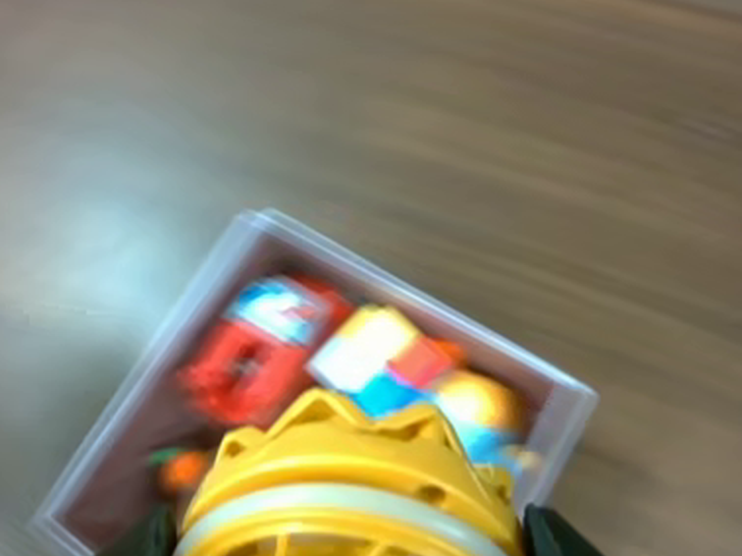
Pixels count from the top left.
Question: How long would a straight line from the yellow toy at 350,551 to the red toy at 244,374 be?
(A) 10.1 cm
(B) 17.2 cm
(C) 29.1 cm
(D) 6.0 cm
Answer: C

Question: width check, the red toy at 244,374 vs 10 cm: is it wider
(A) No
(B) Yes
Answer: A

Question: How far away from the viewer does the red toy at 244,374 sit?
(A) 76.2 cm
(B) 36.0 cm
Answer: B

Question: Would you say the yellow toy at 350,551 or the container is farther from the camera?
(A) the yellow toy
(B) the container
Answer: B

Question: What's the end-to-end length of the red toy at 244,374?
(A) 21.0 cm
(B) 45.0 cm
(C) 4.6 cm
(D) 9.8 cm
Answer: D

